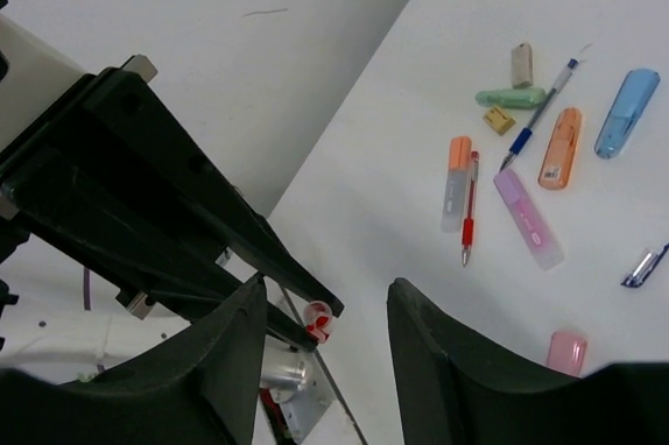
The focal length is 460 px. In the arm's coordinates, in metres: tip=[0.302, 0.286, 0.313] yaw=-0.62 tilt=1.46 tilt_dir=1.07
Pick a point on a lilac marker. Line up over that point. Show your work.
Lilac marker: pixel (543, 247)
Going straight down, the gripper lands at: (647, 401)
Gap right in the picture ~ -0.038 m
Gap up in the picture ~ 0.140 m
Picture right, in the arm's axes = (cos(yaw), sin(yaw)) = (cos(-0.62), sin(-0.62)) = (0.814, -0.581)
Picture up, in the arm's axes = (-sin(yaw), cos(yaw)) = (0.581, 0.814)
Move = gap right * picture right + gap up * picture up = -0.038 * (0.814, -0.581) + 0.140 * (0.581, 0.814) = (0.050, 0.136) m
New position = tip + move = (0.302, 0.286) + (0.050, 0.136) = (0.352, 0.422) m
Distance to move = sqrt(0.050**2 + 0.136**2) = 0.145 m
Lined up before the move (within 0.02 m)? 0.145 >= 0.02, so no
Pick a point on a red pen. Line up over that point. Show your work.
Red pen: pixel (469, 224)
Going straight down, the gripper lands at: (647, 401)
Gap right in the picture ~ -0.112 m
Gap up in the picture ~ 0.199 m
Picture right, in the arm's axes = (cos(yaw), sin(yaw)) = (cos(-0.62), sin(-0.62)) = (0.814, -0.581)
Picture up, in the arm's axes = (-sin(yaw), cos(yaw)) = (0.581, 0.814)
Move = gap right * picture right + gap up * picture up = -0.112 * (0.814, -0.581) + 0.199 * (0.581, 0.814) = (0.024, 0.227) m
New position = tip + move = (0.302, 0.286) + (0.024, 0.227) = (0.326, 0.513) m
Distance to move = sqrt(0.024**2 + 0.227**2) = 0.228 m
Lined up before the move (within 0.02 m)? 0.228 >= 0.02, so no
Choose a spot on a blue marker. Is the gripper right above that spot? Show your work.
Blue marker: pixel (520, 142)
Going straight down, the gripper lands at: (647, 401)
Gap right in the picture ~ -0.033 m
Gap up in the picture ~ 0.265 m
Picture right, in the arm's axes = (cos(yaw), sin(yaw)) = (cos(-0.62), sin(-0.62)) = (0.814, -0.581)
Picture up, in the arm's axes = (-sin(yaw), cos(yaw)) = (0.581, 0.814)
Move = gap right * picture right + gap up * picture up = -0.033 * (0.814, -0.581) + 0.265 * (0.581, 0.814) = (0.127, 0.235) m
New position = tip + move = (0.302, 0.286) + (0.127, 0.235) = (0.429, 0.521) m
Distance to move = sqrt(0.127**2 + 0.235**2) = 0.267 m
Lined up (within 0.02 m)? 0.267 >= 0.02, so no
